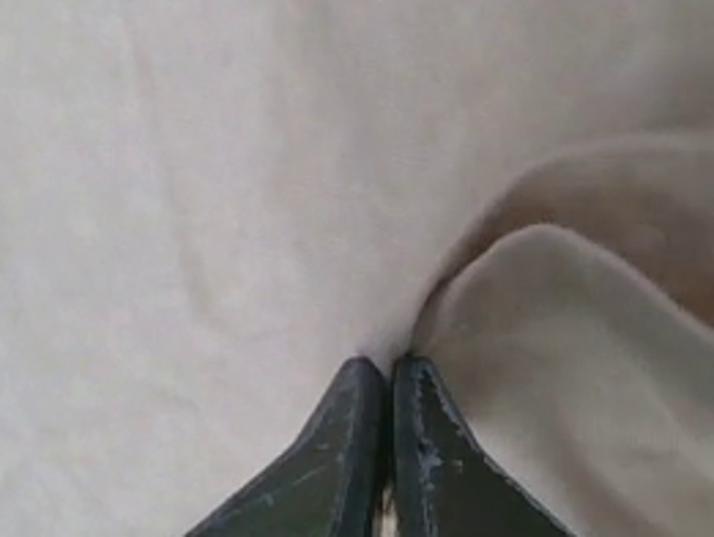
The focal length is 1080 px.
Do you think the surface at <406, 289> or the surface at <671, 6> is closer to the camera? the surface at <671, 6>
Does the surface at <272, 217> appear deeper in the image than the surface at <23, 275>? no
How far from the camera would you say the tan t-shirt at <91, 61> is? 209 millimetres
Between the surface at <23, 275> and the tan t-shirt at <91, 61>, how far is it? 53 millimetres
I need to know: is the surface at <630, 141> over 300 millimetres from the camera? no
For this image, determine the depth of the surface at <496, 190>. 169 millimetres
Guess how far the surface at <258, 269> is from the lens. 199 millimetres
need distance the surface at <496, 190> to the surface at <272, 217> 45 millimetres
